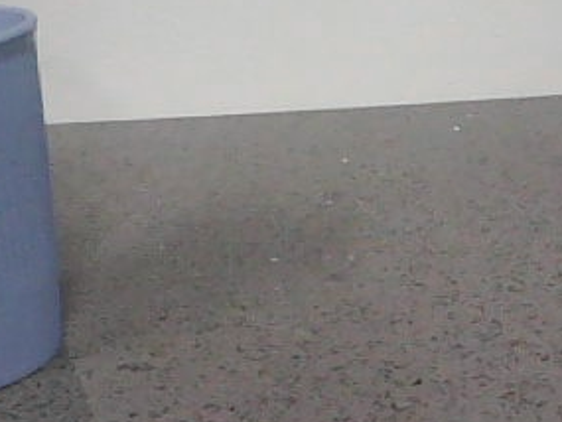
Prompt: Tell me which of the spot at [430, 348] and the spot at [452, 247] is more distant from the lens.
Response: the spot at [452, 247]

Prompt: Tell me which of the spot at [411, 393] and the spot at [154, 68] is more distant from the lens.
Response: the spot at [154, 68]

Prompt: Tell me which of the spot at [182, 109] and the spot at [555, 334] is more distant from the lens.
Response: the spot at [182, 109]

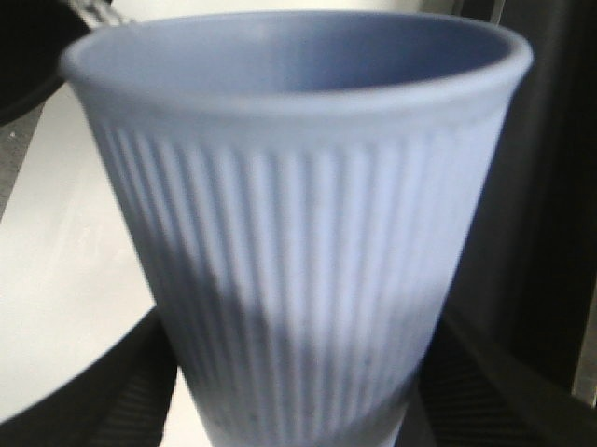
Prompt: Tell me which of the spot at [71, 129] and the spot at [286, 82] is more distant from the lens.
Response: the spot at [71, 129]

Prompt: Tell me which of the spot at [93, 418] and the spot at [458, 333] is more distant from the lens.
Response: the spot at [458, 333]

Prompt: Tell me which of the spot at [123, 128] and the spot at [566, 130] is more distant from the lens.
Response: the spot at [566, 130]

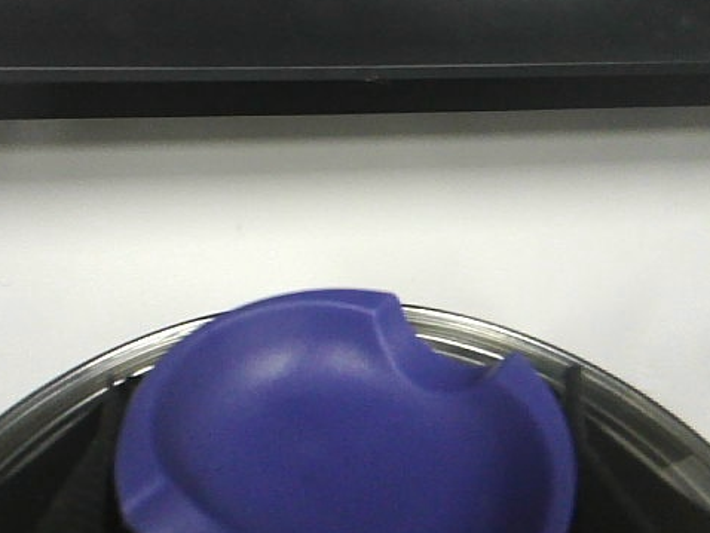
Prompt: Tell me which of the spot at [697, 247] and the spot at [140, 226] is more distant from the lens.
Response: the spot at [697, 247]

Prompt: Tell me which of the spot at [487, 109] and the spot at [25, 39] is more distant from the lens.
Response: the spot at [487, 109]

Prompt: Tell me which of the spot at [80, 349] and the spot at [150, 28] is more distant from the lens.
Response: the spot at [80, 349]

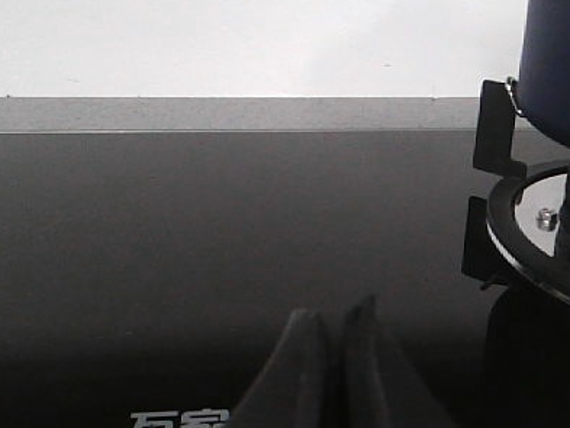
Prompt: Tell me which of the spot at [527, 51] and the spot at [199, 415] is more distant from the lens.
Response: the spot at [527, 51]

